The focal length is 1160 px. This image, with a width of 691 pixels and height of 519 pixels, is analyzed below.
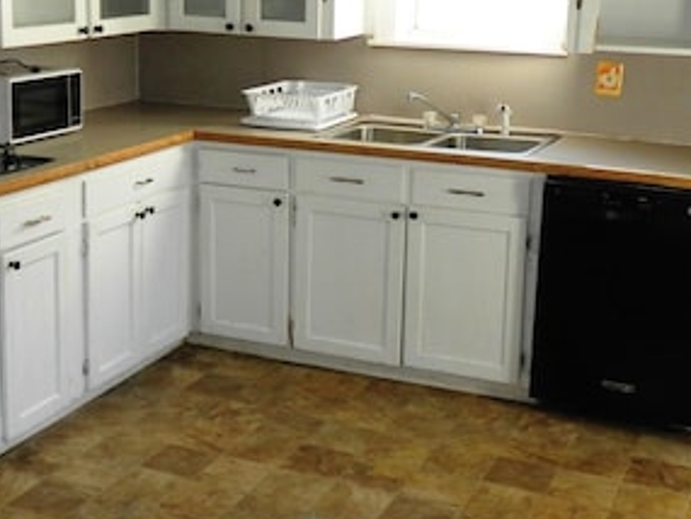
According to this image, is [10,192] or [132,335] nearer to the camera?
[10,192]

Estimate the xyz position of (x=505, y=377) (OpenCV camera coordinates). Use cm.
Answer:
(56, 41, 416)

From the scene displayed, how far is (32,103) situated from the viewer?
3.94 meters

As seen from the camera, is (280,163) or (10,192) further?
(280,163)

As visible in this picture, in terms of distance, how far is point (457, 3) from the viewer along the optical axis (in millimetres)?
4673

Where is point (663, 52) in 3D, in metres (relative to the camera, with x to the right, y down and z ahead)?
(1.11, -0.72, 4.09)

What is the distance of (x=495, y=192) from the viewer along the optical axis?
13.2ft

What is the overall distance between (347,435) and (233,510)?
642mm

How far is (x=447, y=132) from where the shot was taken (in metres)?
4.54

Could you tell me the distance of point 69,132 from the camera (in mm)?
4159

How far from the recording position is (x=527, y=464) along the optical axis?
3726 mm

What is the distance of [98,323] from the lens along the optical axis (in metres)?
3.98

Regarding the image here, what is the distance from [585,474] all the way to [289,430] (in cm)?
97

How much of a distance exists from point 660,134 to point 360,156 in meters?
1.15

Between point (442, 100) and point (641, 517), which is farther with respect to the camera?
point (442, 100)

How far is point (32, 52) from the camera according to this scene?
14.7 ft

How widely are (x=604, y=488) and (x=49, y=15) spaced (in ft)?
8.03

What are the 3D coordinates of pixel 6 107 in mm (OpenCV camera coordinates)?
(-1131, -505, 3818)

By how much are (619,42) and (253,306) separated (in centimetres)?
167

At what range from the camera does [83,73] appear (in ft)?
15.6

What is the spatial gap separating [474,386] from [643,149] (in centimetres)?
106
